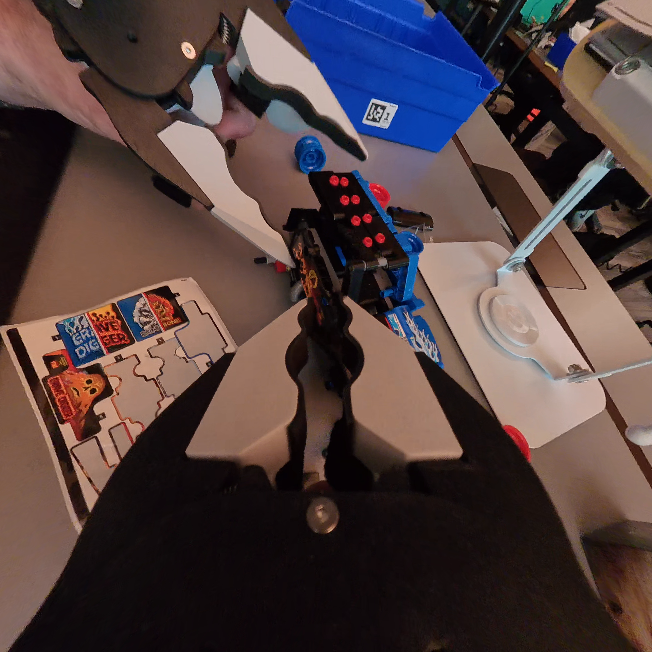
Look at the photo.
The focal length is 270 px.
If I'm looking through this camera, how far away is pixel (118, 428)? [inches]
I'd estimate 6.0 in.
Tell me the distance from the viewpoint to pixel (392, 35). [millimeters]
Roughly 444 mm from the viewpoint.
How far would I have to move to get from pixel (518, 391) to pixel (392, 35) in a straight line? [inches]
My estimate is 22.4 in.
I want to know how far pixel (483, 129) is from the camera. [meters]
0.558 m.
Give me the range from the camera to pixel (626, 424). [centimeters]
It's 29.1 cm away.
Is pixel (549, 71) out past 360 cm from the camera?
No.
